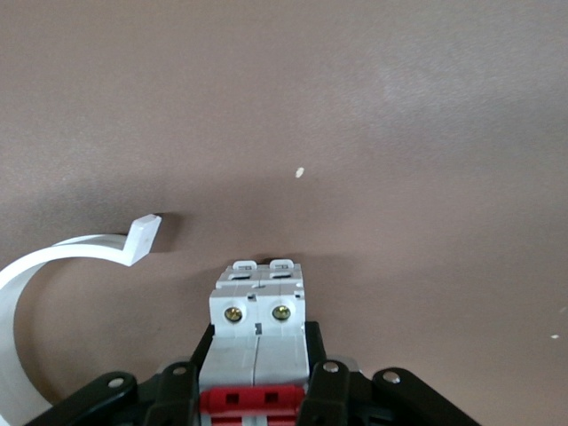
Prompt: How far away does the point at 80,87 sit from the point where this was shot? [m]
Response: That's 0.160 meters.

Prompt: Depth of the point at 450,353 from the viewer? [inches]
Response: Looks like 7.1 inches.

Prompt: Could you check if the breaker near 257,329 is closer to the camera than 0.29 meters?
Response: yep

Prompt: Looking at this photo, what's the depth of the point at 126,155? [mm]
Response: Estimated at 165 millimeters.

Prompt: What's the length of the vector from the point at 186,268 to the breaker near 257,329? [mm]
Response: Estimated: 61 millimeters.

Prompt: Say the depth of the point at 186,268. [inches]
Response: The depth is 6.8 inches.

